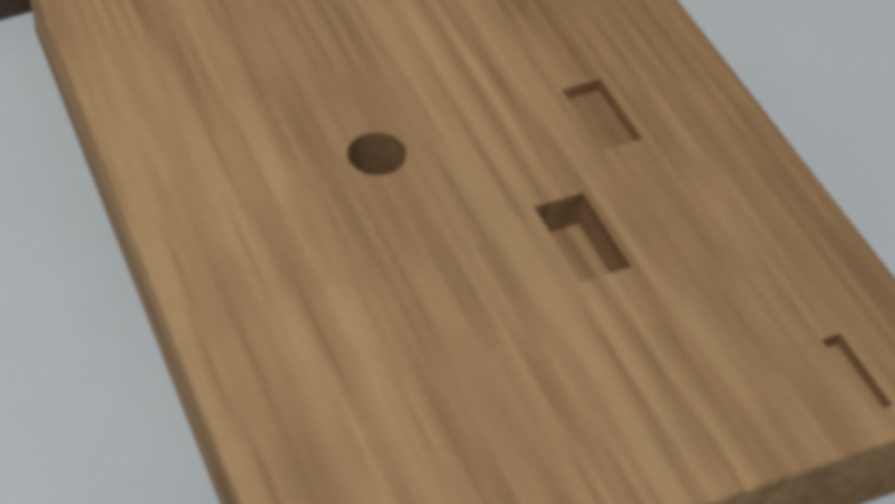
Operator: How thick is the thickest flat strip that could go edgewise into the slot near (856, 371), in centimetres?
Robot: 0.4
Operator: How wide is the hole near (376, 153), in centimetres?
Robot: 1.2
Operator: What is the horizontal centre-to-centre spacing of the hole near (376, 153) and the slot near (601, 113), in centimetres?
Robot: 4.9
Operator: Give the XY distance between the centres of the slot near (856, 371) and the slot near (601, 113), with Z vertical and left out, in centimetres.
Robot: 7.9
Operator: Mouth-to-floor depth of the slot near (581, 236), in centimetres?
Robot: 1.0
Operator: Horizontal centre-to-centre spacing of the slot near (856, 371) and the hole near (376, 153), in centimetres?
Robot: 10.4
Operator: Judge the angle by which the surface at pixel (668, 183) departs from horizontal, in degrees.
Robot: 0
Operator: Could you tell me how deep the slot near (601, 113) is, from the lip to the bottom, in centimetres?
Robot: 0.3
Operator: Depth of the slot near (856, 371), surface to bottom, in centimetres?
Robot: 0.3
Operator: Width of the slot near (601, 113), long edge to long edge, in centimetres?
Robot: 0.9
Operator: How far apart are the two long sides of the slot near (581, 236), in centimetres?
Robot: 1.1
